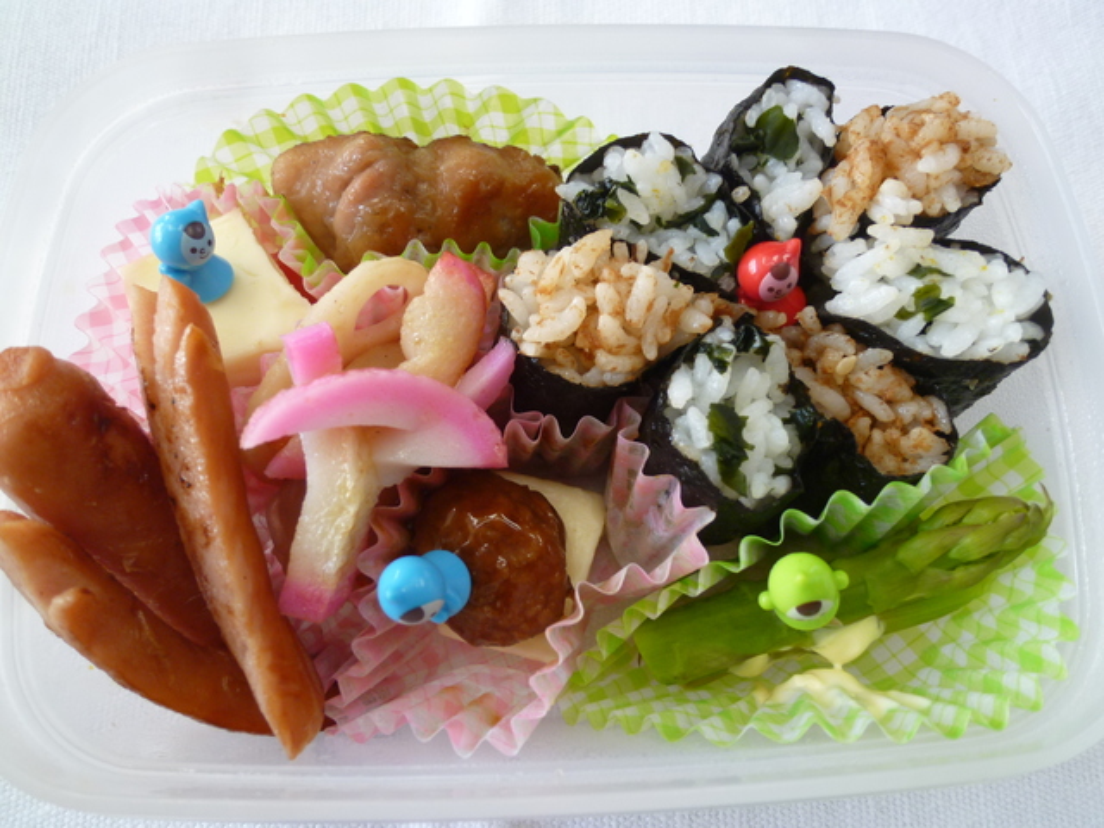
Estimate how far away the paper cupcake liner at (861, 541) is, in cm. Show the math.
Opposite edges: (567, 722), (1045, 496)
True size ~ 10.4 cm
Apparent size = sqrt((1045 - 567)**2 + (722 - 496)**2) = 529 px
Focal length ~ 770 px
Depth = focal length * true size / apparent size = 770 * 10.4 / 529 = 15.1 cm
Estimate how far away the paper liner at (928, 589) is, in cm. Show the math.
Opposite edges: (564, 718), (1045, 489)
True size ~ 10.5 cm
Apparent size = sqrt((1045 - 564)**2 + (718 - 489)**2) = 533 px
Depth = focal length * true size / apparent size = 770 * 10.5 / 533 = 15.2 cm
